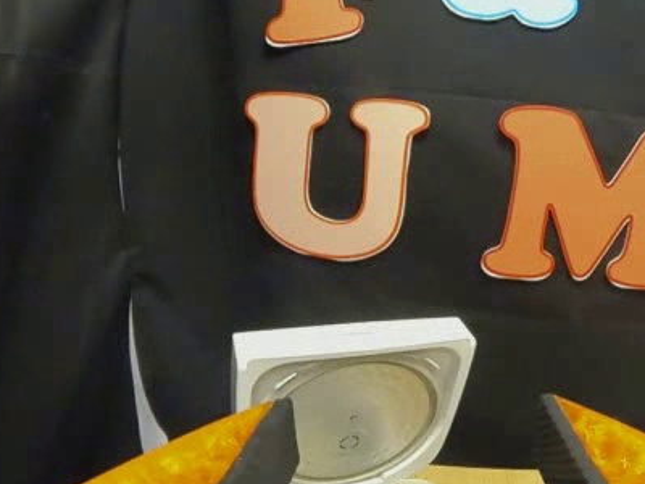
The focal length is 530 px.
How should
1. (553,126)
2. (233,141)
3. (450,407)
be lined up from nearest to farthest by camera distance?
(450,407), (553,126), (233,141)

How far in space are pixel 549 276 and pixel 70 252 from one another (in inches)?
33.98

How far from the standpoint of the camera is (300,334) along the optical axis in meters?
0.436

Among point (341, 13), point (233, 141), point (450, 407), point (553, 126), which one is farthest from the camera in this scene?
point (233, 141)

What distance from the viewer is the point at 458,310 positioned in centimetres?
84.7

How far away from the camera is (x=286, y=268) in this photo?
952 mm

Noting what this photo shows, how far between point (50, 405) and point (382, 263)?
2.288 feet

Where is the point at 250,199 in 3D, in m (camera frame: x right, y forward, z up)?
(-0.136, 0.957, 0.088)

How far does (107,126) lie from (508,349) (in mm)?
911

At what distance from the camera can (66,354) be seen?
88.7 centimetres

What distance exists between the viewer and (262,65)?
89.8 cm

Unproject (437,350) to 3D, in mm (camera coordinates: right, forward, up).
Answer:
(105, 466, -118)

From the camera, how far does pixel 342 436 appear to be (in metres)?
0.480

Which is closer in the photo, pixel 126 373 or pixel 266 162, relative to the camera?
pixel 266 162

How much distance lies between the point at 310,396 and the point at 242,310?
57.9cm

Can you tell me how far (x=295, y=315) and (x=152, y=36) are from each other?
27.41 inches

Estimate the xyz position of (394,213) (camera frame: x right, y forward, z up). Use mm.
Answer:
(119, 854, 53)

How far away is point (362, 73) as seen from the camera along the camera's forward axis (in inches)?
32.82

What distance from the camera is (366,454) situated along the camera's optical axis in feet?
1.656

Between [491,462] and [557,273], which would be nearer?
[557,273]

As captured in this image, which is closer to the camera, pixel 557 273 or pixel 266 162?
pixel 557 273

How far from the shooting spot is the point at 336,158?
87.5 cm

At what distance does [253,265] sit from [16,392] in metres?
0.534
